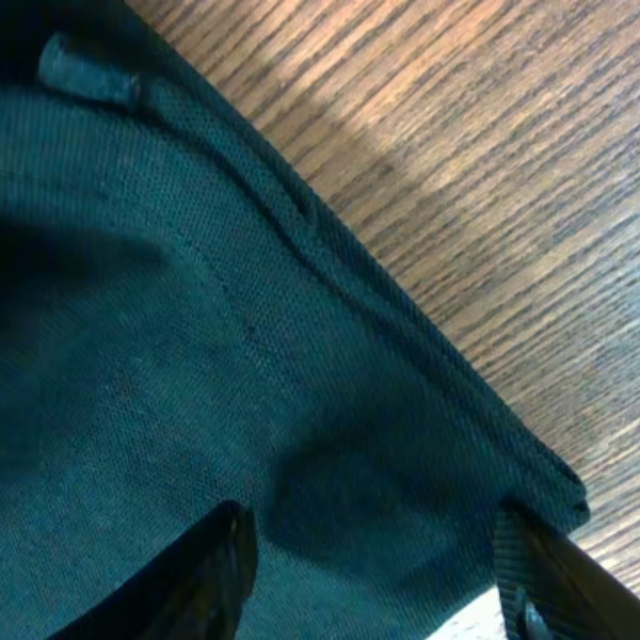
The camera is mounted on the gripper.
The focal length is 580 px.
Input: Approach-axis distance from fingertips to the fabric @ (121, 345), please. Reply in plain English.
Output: It's 1.1 in.
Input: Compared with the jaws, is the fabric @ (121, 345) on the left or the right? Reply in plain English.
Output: Left, that's it.
